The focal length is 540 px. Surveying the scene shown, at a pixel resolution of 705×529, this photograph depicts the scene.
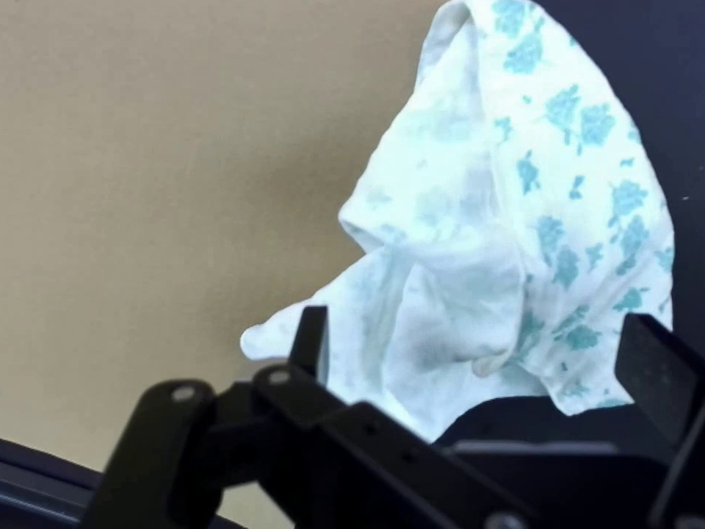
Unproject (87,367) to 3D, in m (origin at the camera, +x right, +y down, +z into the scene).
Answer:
(-0.153, 0.060, 0.318)

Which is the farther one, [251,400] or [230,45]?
[230,45]

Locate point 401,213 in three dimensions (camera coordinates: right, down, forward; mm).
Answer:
(18, -19, 201)

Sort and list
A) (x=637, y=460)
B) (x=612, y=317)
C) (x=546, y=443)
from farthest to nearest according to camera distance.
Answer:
(x=546, y=443) → (x=612, y=317) → (x=637, y=460)

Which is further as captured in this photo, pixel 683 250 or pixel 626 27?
pixel 683 250

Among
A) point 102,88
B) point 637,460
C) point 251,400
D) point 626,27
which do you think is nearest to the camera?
point 637,460

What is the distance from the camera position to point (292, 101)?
0.236 meters

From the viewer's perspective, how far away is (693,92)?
20.7 centimetres

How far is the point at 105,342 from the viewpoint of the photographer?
1.011 feet

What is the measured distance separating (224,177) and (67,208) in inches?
3.46

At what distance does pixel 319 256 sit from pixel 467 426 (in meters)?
0.124

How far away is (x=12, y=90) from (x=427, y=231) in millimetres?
208

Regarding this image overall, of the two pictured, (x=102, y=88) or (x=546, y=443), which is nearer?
(x=102, y=88)

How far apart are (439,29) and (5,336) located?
0.292 m

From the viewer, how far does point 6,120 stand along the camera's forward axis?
0.267 meters

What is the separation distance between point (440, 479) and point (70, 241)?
0.872 feet

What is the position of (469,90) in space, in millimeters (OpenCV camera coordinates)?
(42, -63, 193)

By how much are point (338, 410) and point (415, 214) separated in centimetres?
11.5

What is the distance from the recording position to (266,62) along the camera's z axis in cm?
23.2

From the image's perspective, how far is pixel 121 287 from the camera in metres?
0.292

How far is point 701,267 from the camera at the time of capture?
23.3cm

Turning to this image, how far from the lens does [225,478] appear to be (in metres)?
0.115

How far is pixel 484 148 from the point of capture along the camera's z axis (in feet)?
0.629
